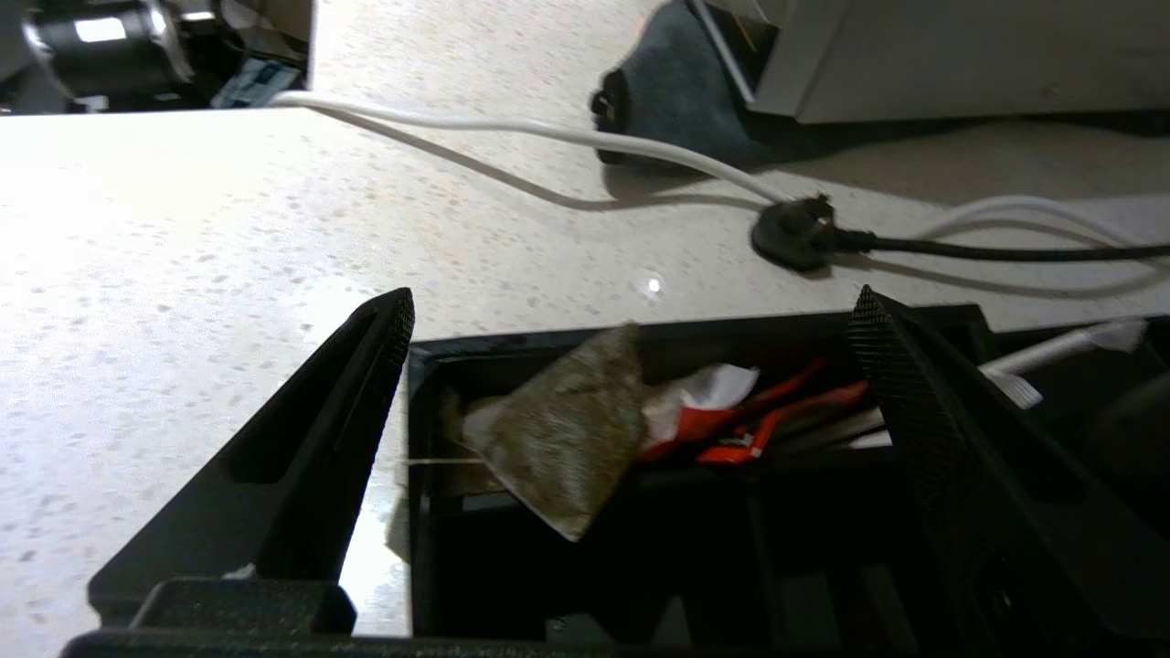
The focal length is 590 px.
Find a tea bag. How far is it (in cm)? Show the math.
Location: (558, 446)
Edges: (513, 493), (641, 382)
Span in the image = √((641 − 513)² + (493 − 382)²) = 169 px
True span ≈ 3.8 cm
Depth = focal length × true span / span in the image = 590 × 3.8 / 169 = 13.3 cm
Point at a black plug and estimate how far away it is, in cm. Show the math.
Location: (793, 231)
Edges: (752, 244), (835, 229)
Span in the image = √((835 − 752)² + (244 − 229)²) = 84 px
True span ≈ 3.9 cm
Depth = focal length × true span / span in the image = 590 × 3.9 / 84 = 27.4 cm
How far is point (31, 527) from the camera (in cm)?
19.4
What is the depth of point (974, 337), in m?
0.168
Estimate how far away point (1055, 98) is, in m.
0.338
